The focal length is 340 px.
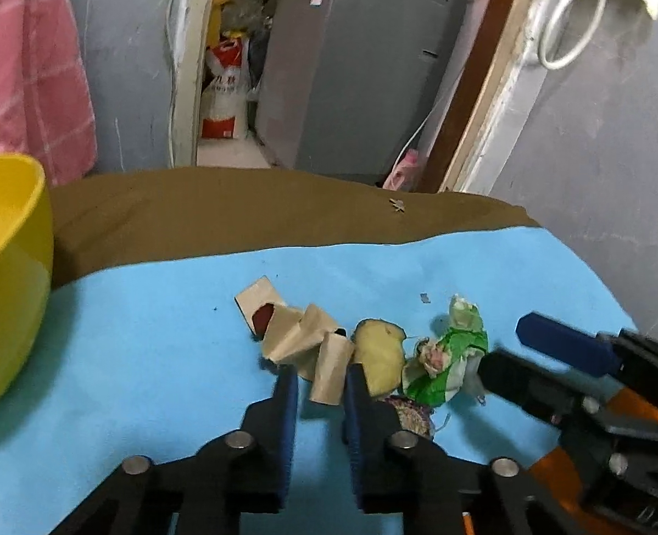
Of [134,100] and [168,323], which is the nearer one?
[168,323]

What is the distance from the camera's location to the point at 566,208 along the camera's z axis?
0.675 metres

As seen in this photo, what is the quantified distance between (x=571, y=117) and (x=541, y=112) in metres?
0.097

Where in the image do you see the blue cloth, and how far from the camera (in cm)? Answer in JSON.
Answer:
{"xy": [140, 358], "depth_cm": 11.1}

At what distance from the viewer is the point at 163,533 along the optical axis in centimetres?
4.8

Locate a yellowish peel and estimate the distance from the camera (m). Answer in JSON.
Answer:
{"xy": [379, 352], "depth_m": 0.139}

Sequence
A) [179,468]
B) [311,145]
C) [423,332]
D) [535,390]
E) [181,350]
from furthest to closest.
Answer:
[311,145] → [423,332] → [181,350] → [535,390] → [179,468]

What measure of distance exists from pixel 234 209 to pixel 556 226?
2.708 ft

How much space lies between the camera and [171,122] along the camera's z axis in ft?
1.678

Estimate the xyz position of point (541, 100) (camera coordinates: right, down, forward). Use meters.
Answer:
(0.567, -0.454, 0.685)

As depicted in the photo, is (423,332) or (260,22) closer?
(423,332)

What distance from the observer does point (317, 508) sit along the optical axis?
0.088 metres

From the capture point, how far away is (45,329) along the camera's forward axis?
4.14 inches

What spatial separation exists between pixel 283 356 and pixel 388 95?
1095 millimetres

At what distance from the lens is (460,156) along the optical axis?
842 mm

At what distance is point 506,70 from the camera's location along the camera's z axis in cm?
64.7

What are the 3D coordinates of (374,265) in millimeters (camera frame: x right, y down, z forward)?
(25, -1, 182)

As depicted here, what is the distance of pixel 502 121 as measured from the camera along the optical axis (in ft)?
2.434

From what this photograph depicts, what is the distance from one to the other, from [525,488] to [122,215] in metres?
0.207

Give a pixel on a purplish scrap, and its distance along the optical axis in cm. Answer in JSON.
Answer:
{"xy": [412, 413], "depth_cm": 11.9}
